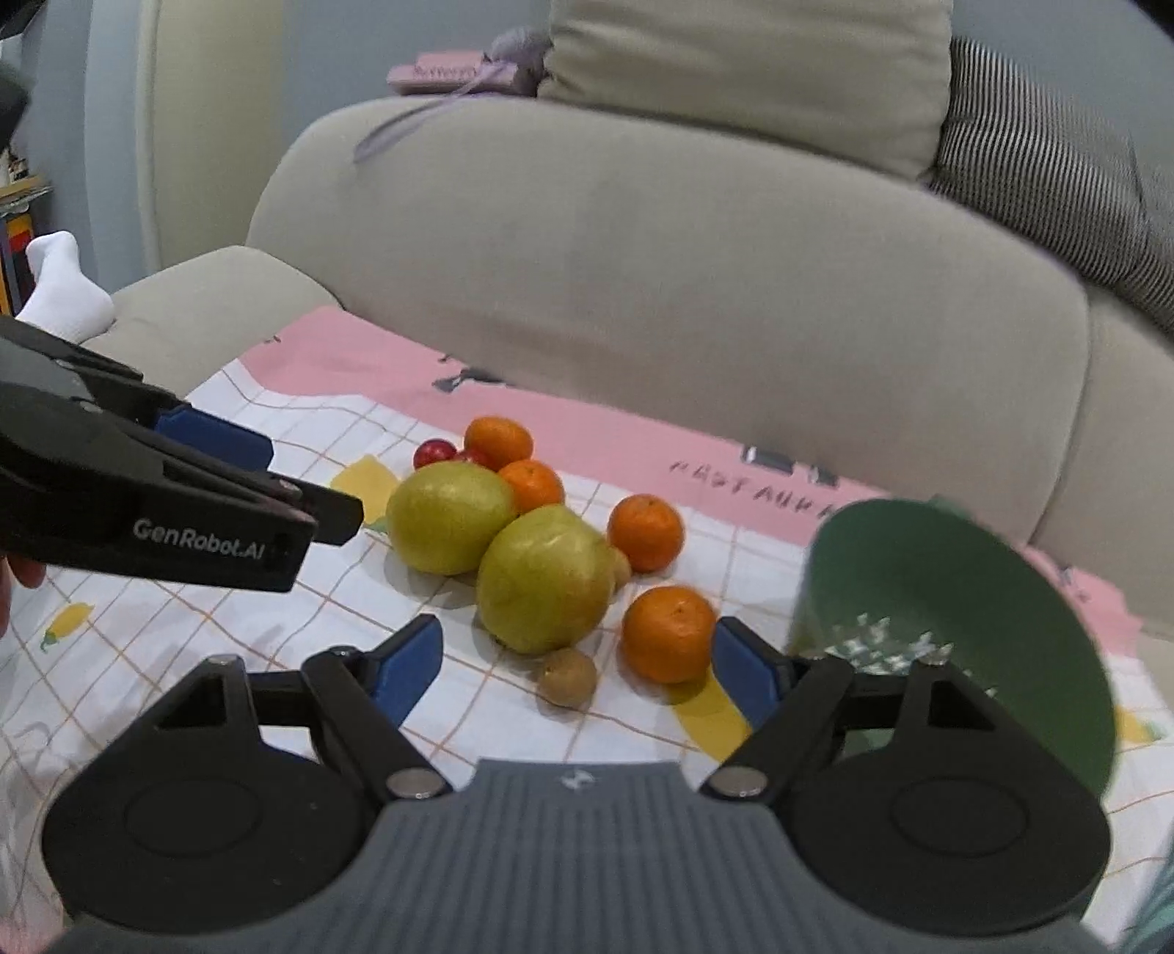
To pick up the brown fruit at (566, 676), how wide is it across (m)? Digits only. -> 0.026
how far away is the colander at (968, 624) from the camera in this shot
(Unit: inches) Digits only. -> 10.1
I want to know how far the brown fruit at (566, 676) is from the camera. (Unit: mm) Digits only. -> 231
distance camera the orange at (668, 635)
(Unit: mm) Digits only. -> 239
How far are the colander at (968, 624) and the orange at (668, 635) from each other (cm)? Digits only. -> 18.8
